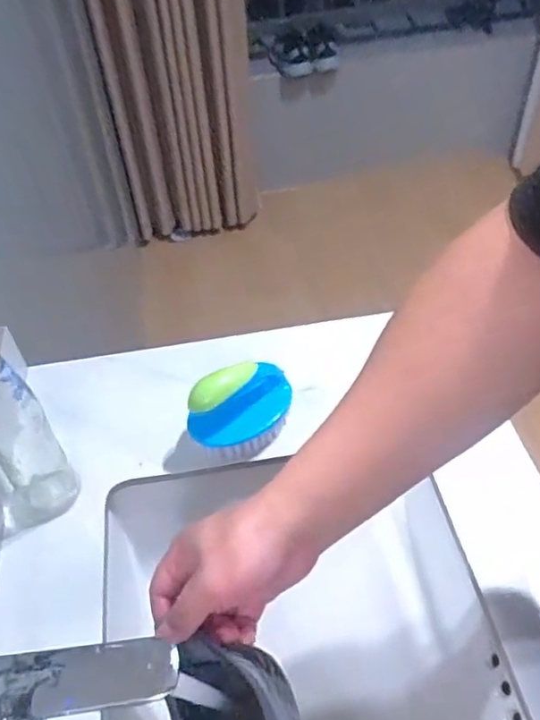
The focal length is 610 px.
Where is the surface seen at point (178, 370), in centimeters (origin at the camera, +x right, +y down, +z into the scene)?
(-10.0, 1.3, 65.8)

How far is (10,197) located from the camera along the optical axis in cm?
127.6

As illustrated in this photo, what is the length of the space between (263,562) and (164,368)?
333 mm

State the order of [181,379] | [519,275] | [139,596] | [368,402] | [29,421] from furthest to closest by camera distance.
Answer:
1. [181,379]
2. [139,596]
3. [29,421]
4. [368,402]
5. [519,275]

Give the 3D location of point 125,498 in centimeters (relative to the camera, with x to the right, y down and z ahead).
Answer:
(-13.7, 13.1, 56.2)

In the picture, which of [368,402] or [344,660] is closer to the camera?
[368,402]

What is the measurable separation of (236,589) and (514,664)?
8.91 inches

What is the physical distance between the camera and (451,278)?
0.34m

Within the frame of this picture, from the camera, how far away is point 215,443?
1.817 ft

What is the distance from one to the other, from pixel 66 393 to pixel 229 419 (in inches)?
7.39

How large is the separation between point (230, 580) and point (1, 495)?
272 mm

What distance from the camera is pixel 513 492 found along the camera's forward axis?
56.8 cm

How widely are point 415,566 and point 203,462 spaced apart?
0.707ft

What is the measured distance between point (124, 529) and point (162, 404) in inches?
5.34

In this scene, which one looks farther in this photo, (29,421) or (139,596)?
(139,596)

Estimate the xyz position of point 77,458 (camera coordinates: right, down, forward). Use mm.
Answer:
(-192, 98, 591)

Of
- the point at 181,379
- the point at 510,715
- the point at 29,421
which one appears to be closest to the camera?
the point at 510,715

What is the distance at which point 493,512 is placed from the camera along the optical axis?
1.974 ft

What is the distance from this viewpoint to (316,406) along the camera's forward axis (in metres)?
0.65

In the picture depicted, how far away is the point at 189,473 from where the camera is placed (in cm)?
56.9

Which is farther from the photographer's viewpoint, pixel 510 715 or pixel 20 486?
pixel 20 486

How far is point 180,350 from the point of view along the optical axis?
0.67 m

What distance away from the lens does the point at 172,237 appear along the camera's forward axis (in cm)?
210.1
